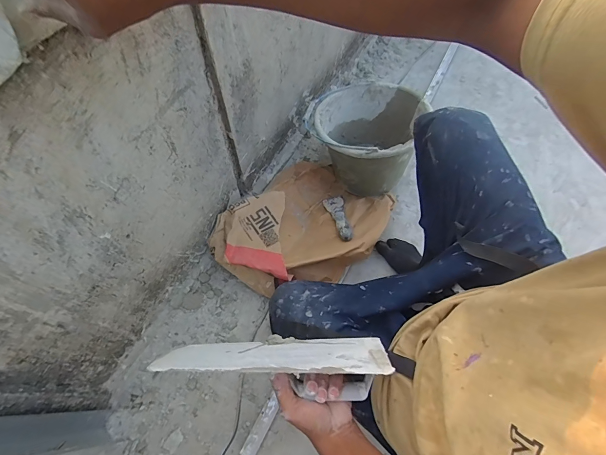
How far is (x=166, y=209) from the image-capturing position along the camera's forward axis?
2.037 ft

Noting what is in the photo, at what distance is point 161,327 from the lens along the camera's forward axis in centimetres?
75.8

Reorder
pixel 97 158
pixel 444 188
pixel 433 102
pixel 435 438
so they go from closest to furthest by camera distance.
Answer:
pixel 435 438
pixel 97 158
pixel 444 188
pixel 433 102

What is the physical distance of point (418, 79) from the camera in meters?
1.12

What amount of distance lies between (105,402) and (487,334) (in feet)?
2.40

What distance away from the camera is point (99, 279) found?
21.21 inches

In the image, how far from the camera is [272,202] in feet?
2.66

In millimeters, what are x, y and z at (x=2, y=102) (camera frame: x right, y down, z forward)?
(-301, -125, 319)

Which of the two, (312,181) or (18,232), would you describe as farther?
(312,181)

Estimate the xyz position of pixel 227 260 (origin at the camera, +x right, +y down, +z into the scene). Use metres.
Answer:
(-0.178, 0.079, 0.752)

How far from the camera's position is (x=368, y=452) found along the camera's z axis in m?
0.39

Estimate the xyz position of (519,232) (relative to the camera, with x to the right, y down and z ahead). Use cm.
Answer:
(32.1, 0.7, 47.3)

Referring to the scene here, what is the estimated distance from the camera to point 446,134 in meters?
0.52

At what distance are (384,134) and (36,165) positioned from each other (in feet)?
2.74

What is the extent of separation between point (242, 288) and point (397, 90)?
66.8 cm

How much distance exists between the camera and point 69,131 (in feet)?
1.28

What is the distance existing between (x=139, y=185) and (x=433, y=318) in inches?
20.10

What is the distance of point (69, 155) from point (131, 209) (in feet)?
0.48

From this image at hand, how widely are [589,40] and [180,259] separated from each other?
74.0cm

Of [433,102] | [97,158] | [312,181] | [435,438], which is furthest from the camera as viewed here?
[433,102]

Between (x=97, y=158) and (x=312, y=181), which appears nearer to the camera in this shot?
(x=97, y=158)

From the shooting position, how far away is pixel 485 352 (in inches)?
13.22
